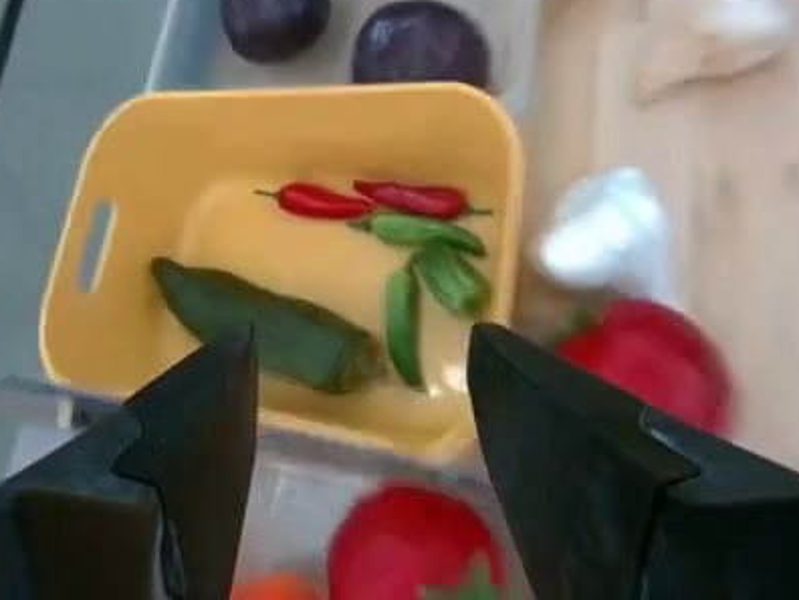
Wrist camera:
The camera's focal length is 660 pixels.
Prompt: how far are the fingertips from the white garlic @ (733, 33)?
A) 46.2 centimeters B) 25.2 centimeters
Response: B)

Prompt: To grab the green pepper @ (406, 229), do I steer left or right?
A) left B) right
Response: B)

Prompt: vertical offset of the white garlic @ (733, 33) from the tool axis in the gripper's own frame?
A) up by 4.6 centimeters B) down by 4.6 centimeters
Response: A)

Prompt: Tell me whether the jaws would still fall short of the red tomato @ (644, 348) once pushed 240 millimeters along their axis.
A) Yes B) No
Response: B)

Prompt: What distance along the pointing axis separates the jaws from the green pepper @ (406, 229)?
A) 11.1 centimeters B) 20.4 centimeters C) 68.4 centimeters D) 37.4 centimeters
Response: B)

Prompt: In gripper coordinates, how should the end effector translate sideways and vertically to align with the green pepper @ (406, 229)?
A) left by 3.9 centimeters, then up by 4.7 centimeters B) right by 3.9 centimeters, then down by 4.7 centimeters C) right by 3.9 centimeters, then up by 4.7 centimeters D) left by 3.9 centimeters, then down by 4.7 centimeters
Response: B)

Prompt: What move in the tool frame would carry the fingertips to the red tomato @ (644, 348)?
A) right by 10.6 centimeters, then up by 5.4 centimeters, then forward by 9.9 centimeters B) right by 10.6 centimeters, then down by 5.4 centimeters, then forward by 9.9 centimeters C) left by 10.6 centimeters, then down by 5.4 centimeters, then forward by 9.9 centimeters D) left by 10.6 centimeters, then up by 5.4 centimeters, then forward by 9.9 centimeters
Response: B)

